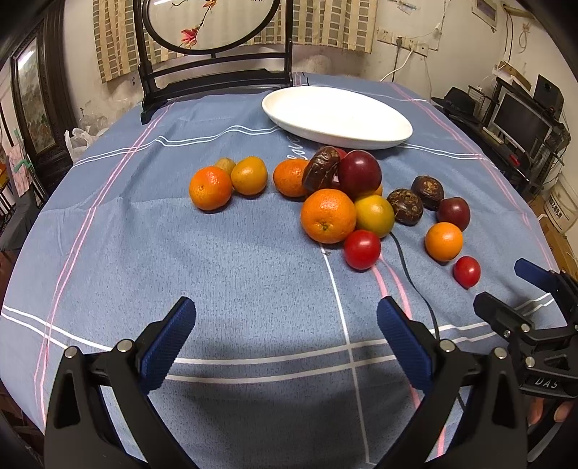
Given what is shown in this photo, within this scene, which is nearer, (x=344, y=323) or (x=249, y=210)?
(x=344, y=323)

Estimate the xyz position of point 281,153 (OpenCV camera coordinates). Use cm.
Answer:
(-0.6, -10.9, 27.2)

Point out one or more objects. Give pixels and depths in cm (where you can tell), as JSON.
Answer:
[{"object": "big orange", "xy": [328, 215], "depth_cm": 16.4}, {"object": "dark wooden chair", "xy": [213, 79], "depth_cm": 40.5}, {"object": "monitor", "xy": [520, 119]}, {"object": "red tomato", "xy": [362, 250], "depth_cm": 16.2}, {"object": "empty white plate", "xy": [336, 115], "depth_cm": 35.7}]

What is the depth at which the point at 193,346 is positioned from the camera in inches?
5.23

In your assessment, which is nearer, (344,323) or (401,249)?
(344,323)

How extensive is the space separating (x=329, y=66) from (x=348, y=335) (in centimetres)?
126.6

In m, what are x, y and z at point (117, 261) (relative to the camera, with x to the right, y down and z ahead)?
(-0.161, 0.023, 0.168)

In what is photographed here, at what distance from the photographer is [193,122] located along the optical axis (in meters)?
0.348

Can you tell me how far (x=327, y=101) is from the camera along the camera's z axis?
0.393 m

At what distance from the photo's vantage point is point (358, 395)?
0.110m

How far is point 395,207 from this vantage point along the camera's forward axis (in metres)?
0.202

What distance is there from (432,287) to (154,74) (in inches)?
25.38

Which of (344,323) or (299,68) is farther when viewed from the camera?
(299,68)

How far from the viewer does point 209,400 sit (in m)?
0.110

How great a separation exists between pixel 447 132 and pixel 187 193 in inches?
21.43

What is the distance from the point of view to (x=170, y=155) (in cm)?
27.6

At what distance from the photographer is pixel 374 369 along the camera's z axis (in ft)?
0.398

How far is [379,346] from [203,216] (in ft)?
0.626
